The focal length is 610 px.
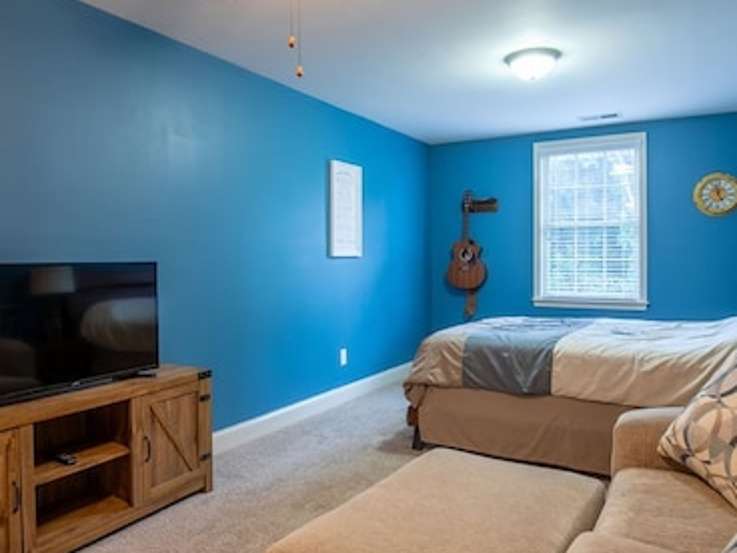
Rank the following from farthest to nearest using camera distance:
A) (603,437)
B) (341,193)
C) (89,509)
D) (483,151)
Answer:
(483,151) → (341,193) → (603,437) → (89,509)

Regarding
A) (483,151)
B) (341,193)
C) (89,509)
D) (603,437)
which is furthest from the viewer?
(483,151)

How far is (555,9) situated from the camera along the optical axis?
306 cm

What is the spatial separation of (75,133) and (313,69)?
1.63 meters

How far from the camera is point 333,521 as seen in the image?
1.65 m

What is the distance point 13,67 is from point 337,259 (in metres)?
2.76

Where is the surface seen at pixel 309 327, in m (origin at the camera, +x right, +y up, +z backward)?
(-0.45, -0.38, -4.49)

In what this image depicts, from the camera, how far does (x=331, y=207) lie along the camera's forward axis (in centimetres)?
471

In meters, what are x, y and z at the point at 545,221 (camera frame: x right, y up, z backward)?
(1.69, 0.53, -5.99)

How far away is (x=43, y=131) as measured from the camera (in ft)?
8.77

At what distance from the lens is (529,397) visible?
11.5 ft

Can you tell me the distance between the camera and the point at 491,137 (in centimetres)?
613

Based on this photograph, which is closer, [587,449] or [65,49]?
[65,49]

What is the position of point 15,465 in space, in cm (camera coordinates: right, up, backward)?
(-130, -69, -212)

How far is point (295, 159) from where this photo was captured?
4327mm

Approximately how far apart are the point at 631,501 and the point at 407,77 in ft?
9.96

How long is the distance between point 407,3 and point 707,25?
165 centimetres

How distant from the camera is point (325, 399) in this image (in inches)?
183

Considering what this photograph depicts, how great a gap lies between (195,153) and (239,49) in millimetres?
657

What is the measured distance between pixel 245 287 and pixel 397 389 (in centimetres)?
211

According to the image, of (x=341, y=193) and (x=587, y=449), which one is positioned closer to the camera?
(x=587, y=449)

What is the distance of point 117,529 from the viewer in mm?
2588

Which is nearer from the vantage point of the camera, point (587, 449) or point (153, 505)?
point (153, 505)
